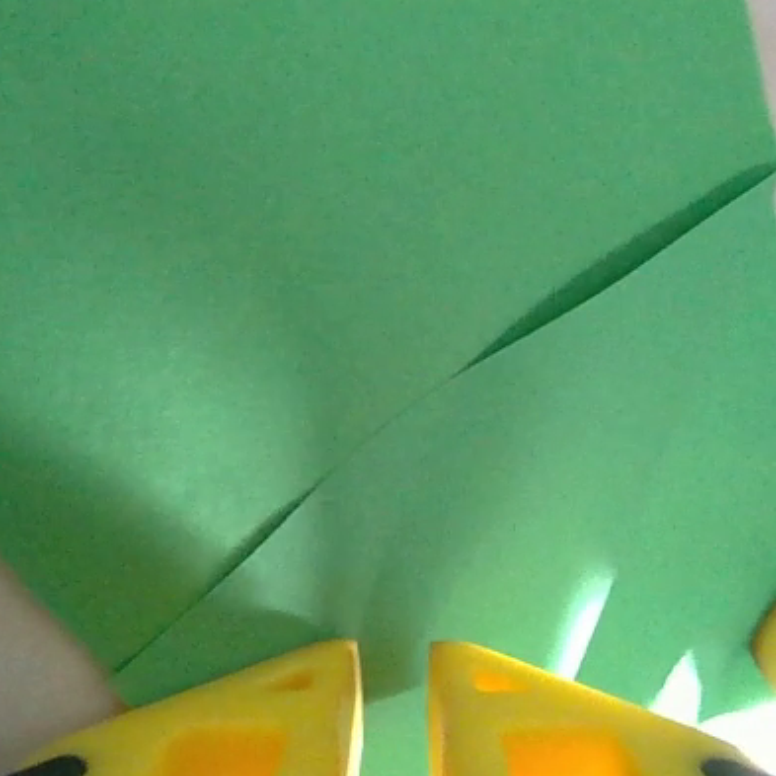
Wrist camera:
How far are the fingers' ends from the green paper at (149, 202)?
About 2.4 inches

